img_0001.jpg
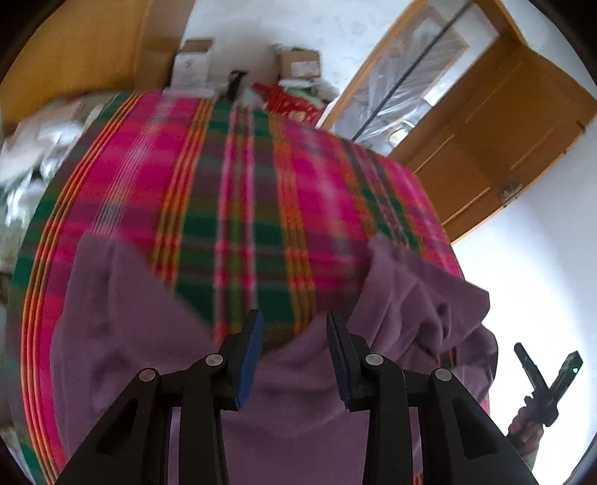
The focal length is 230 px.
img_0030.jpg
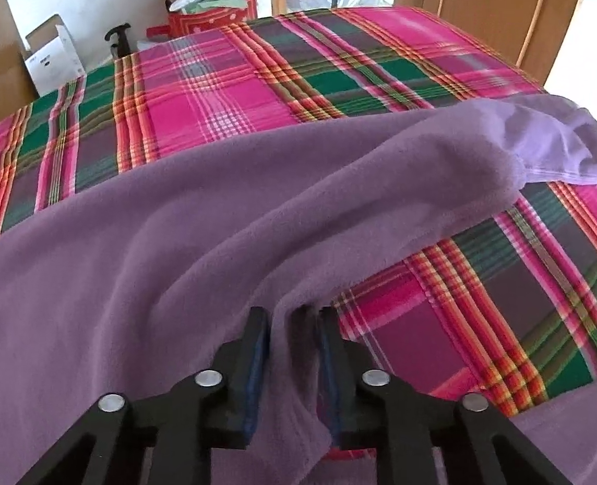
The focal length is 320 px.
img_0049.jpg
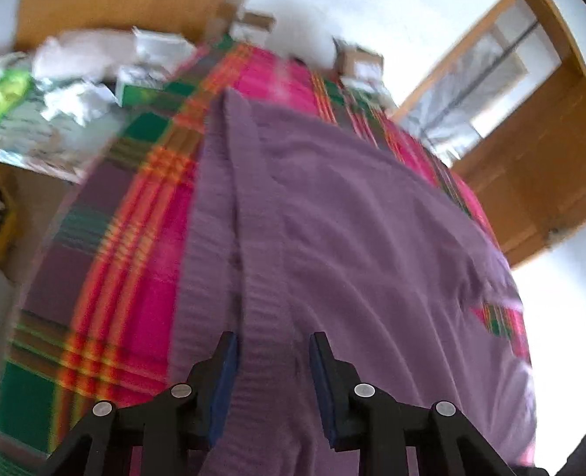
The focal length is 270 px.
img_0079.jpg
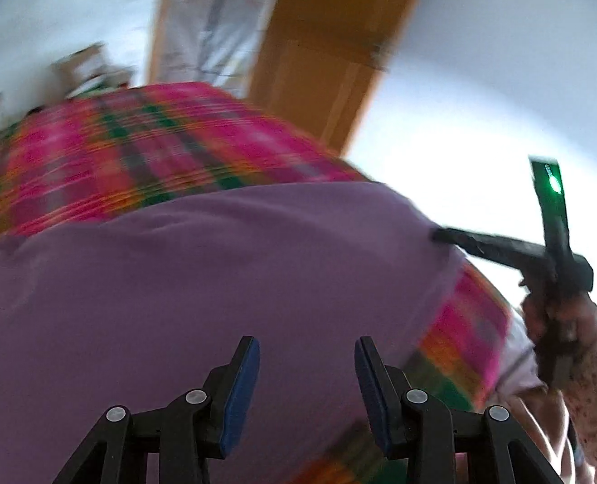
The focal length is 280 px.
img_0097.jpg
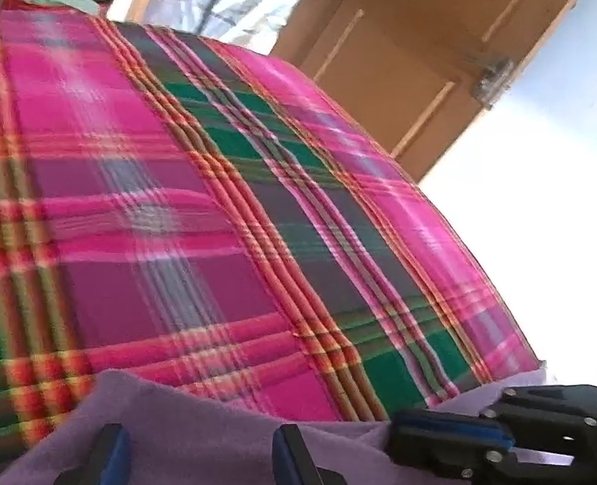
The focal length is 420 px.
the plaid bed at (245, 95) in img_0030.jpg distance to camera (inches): 9.1
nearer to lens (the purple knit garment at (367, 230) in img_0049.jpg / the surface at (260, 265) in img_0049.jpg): surface at (260, 265) in img_0049.jpg
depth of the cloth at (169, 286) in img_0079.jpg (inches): 6.2
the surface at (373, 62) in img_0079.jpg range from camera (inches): 42.5
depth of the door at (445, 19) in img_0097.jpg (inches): 49.6
